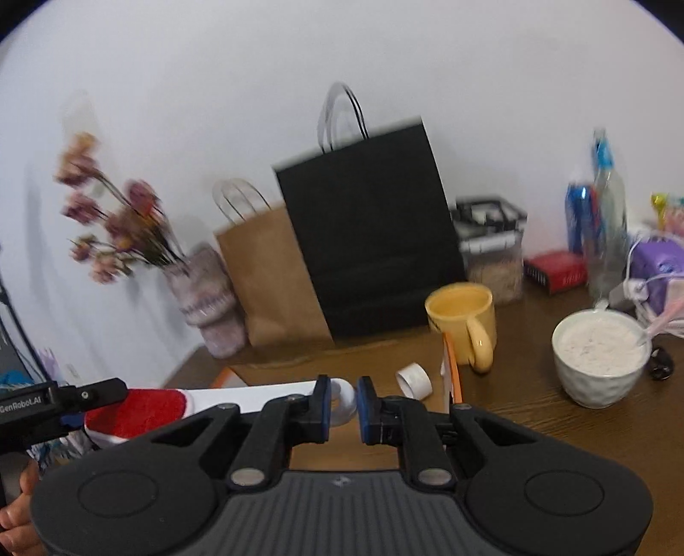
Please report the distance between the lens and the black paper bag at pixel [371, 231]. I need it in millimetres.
489 mm

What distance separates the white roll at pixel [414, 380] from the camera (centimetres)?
36.3 cm

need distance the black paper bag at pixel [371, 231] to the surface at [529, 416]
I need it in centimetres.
34.8 cm

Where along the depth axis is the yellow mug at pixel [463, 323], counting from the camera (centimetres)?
37.9 cm

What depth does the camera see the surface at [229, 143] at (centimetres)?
56.4 cm

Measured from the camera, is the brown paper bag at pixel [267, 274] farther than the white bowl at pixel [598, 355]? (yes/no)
Yes

